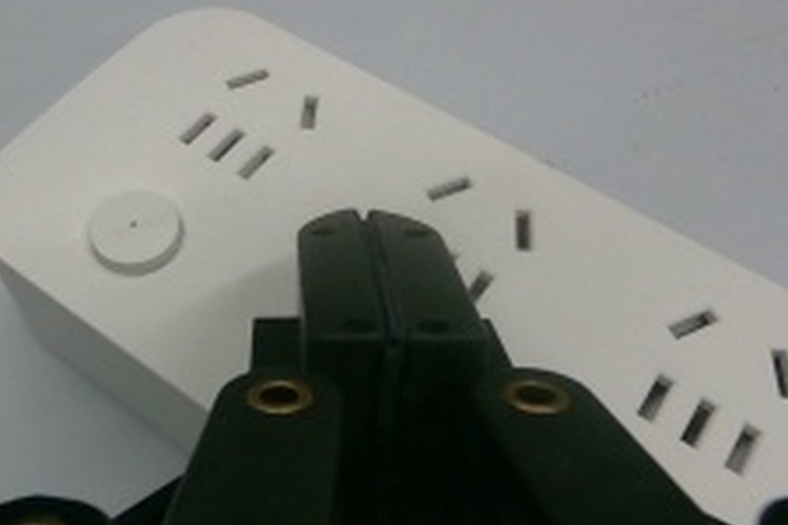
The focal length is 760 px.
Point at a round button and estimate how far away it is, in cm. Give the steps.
Location: (138, 229)
Edge pixels: (89, 231), (180, 231)
Size in the image = 180 - 89 = 91 px
Actual size: about 1.4 cm
Distance from the camera = focal length * actual size / size in the image = 760 * 1.4 / 91 = 11.7 cm
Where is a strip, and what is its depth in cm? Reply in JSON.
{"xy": [548, 246], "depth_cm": 12.3}
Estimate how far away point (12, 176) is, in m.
0.13
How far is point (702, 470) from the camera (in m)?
0.10
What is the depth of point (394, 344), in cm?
8.1
